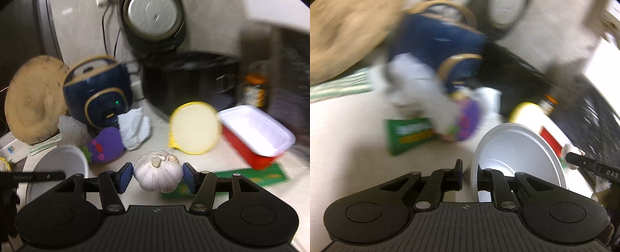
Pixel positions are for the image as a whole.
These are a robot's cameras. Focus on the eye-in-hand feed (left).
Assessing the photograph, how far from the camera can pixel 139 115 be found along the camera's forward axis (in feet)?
1.072

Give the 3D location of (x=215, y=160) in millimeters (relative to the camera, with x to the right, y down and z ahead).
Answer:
(122, 62, 280)

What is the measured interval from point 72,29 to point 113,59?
0.246m

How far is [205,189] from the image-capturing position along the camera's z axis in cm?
7.2

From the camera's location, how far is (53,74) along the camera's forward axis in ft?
1.233

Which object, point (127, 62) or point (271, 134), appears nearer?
point (271, 134)

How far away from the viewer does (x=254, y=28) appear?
0.920ft

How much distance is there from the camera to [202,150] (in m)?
0.290

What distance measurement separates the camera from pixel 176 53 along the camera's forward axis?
46.6 cm

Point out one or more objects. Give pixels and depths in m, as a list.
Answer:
- counter [155,124]: 0.418 m
- garlic bulb [158,170]: 0.117 m

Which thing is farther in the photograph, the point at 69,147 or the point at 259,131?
the point at 259,131

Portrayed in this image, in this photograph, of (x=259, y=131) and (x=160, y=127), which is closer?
(x=259, y=131)

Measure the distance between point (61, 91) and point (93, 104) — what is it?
0.680 ft

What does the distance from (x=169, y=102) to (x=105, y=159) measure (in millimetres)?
201

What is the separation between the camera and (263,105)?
13.37 inches

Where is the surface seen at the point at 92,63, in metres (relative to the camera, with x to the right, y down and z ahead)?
(-0.218, -0.227, 0.408)

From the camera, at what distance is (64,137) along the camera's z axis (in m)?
0.295

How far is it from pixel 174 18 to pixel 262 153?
534 millimetres
